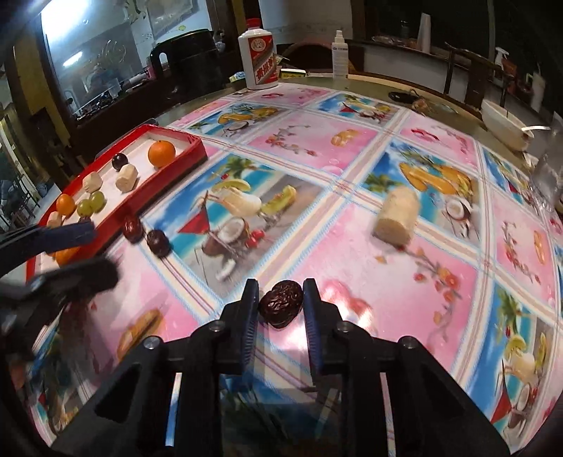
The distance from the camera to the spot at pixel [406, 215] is 12.6 cm.
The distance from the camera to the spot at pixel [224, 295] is 13.4 cm.
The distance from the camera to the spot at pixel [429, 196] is 16.8 cm.
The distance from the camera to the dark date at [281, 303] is 11.1 cm.
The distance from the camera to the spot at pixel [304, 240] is 15.4 cm.
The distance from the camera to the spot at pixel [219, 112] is 34.6 cm.
